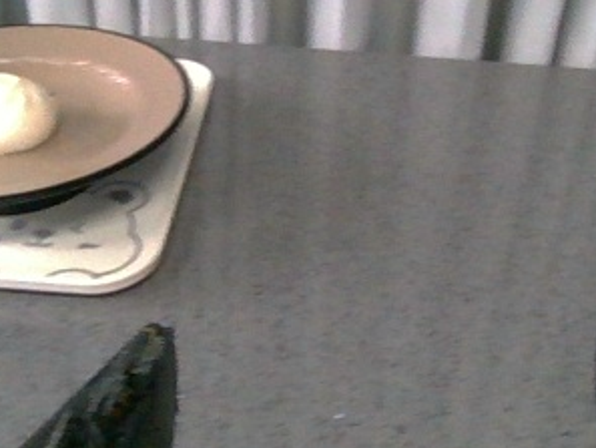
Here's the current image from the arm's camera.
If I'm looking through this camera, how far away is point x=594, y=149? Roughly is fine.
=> Point x=594, y=149 sits about 57 cm away.
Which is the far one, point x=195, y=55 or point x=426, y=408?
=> It's point x=195, y=55.
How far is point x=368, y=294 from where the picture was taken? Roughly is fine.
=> The depth is 42 cm.
